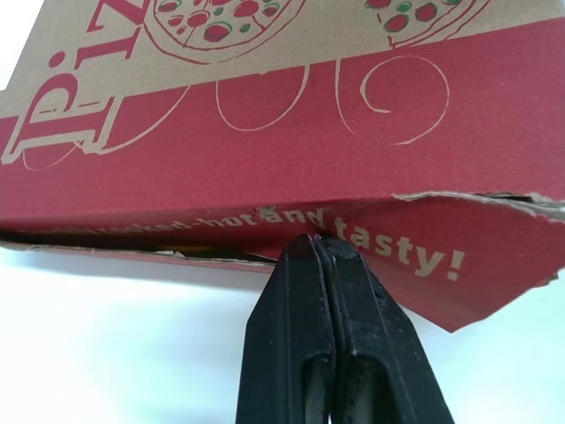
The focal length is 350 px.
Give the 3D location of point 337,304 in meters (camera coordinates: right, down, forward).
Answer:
(0.010, 0.017, 0.067)

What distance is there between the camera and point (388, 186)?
7.7 centimetres

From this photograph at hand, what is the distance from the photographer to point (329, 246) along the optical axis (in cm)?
8.8

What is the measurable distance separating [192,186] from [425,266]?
0.219 feet

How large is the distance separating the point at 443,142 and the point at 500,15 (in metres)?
0.04

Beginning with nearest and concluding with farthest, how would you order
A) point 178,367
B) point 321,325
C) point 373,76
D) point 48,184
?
point 321,325
point 373,76
point 48,184
point 178,367

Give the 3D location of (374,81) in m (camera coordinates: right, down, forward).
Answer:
(0.024, -0.035, 0.092)

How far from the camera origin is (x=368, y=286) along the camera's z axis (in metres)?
0.07

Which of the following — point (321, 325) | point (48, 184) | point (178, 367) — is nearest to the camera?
point (321, 325)

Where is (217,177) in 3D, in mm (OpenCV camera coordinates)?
(-18, -10, 97)

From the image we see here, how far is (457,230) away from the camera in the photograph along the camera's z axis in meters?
0.08

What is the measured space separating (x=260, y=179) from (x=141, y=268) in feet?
0.36

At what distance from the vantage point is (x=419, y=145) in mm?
80

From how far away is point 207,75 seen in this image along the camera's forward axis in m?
0.12

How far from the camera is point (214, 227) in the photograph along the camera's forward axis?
0.11m

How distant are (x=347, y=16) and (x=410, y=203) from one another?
0.218 feet

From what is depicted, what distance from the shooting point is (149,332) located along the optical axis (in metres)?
0.16

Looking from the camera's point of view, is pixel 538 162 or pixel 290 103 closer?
pixel 538 162

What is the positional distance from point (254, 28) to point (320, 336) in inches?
4.14

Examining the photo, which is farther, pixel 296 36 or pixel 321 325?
pixel 296 36

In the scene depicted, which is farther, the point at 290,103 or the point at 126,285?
the point at 126,285

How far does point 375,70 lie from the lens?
94 mm

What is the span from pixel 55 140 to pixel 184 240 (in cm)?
6.4
